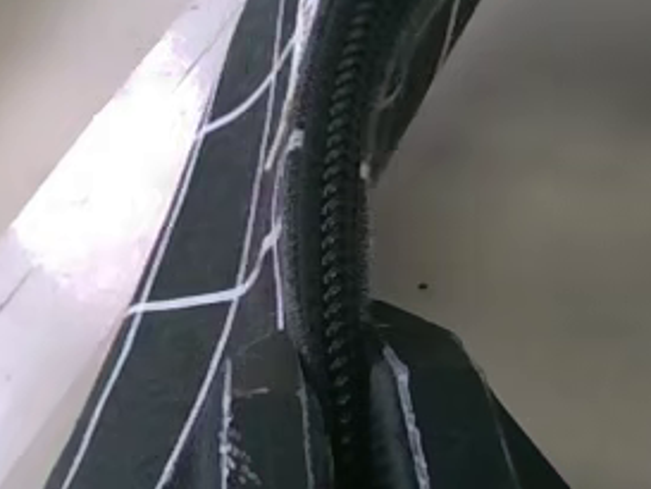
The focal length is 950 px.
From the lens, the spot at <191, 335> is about 15 centimetres away.
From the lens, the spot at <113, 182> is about 24 centimetres away.
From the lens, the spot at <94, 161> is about 25 centimetres away.
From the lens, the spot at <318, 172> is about 8 centimetres away.
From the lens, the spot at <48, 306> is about 22 centimetres away.
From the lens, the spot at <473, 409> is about 7 centimetres away.
